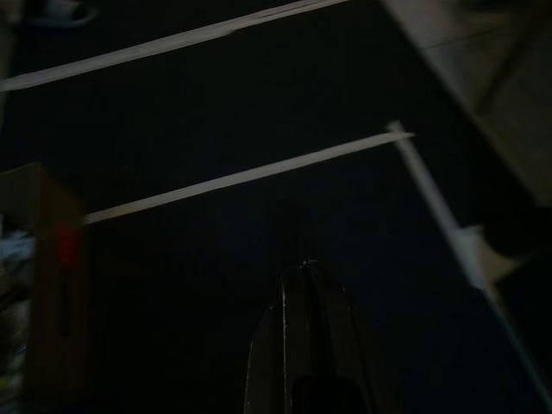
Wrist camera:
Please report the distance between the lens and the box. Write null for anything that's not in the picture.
58.9 cm

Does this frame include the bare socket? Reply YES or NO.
NO

